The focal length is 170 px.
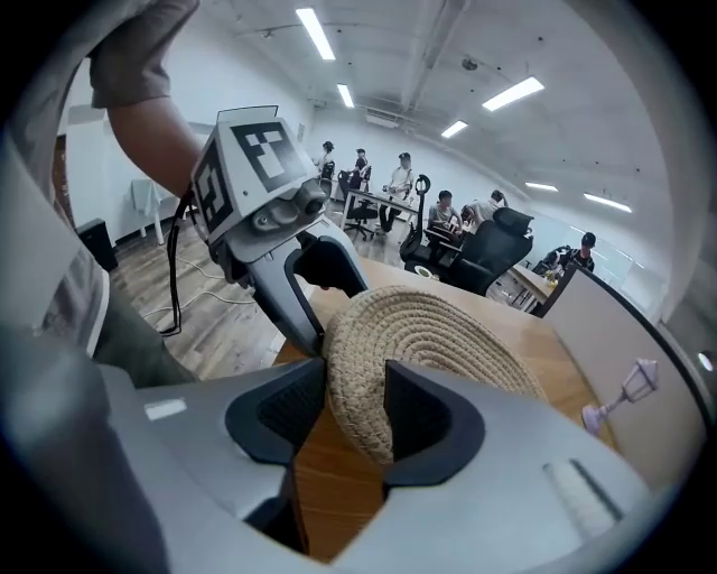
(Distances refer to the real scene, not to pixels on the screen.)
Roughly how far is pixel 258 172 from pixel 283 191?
0.084 ft

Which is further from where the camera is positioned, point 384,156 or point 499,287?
point 384,156

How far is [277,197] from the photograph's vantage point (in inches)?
4.83

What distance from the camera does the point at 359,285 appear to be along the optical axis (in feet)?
0.647

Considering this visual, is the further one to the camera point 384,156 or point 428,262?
point 384,156

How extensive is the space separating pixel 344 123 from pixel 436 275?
5661mm

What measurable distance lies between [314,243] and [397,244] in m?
3.246

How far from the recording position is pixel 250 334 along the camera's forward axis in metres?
0.927

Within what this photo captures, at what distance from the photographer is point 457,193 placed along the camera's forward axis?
4.588 meters

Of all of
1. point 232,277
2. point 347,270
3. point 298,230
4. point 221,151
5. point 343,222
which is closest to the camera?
point 221,151

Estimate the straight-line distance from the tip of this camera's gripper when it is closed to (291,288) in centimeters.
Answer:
7.0

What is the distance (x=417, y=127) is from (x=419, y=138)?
34.3 cm

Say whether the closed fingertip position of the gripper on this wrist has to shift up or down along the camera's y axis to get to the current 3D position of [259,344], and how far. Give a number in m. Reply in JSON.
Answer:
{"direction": "down", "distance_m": 0.332}

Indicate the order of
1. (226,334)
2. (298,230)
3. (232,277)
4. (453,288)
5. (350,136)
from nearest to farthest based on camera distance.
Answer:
1. (232,277)
2. (298,230)
3. (453,288)
4. (226,334)
5. (350,136)

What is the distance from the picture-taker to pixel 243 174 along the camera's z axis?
0.320 ft

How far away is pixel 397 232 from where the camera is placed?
4.024 metres

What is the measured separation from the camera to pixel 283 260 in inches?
5.26

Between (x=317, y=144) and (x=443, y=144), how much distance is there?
3.867 meters

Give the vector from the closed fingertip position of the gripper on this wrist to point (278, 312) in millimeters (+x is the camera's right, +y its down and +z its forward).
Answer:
(-54, -28, 16)

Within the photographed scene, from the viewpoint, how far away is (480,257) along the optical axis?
1.121 meters

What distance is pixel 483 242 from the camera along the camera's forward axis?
1.133m

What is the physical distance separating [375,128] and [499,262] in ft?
17.796

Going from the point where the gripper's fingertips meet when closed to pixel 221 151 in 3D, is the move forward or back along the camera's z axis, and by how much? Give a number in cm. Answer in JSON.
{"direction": "back", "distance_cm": 2.2}

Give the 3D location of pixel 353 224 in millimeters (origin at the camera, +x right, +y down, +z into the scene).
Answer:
(-70, -1048, 3092)

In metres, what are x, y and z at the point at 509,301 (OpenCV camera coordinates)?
(2.798, 0.381, 2.485)

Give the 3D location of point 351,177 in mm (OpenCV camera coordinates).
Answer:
(-111, -1910, 2863)

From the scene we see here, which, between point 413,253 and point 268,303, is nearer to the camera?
point 268,303
